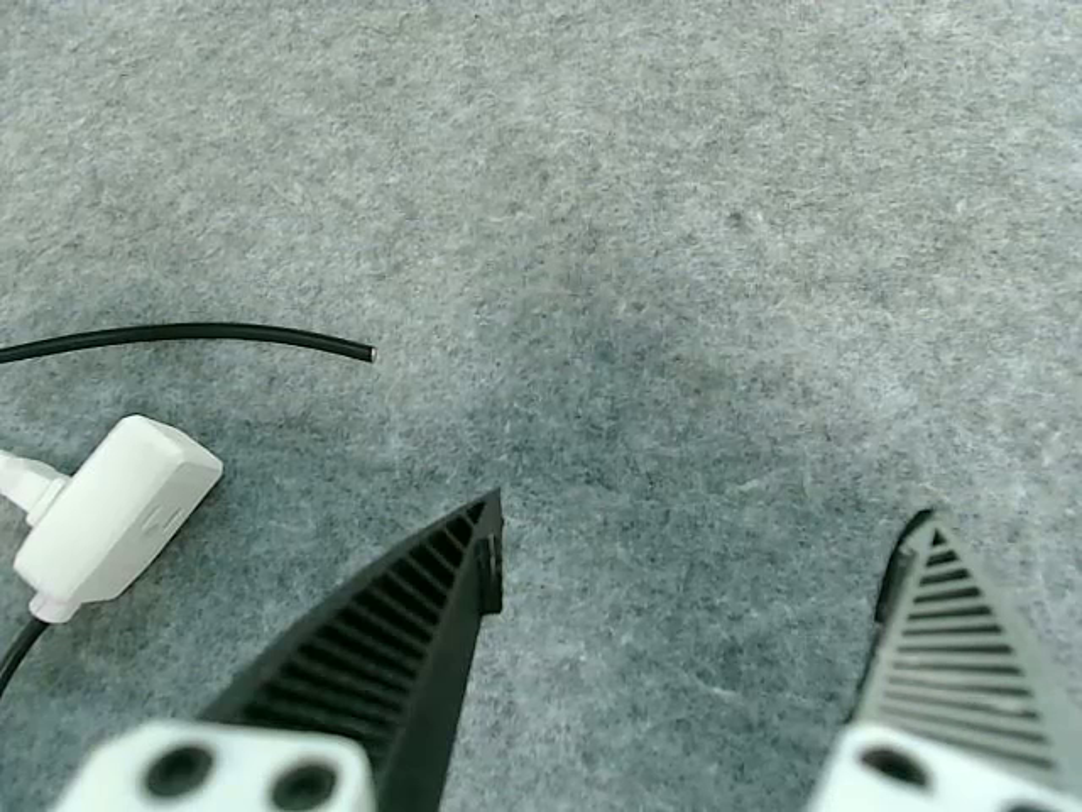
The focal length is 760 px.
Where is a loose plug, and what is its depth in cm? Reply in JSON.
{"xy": [117, 506], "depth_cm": 19.4}
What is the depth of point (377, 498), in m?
0.22
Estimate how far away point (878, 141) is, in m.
0.25
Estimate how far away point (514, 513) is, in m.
0.21
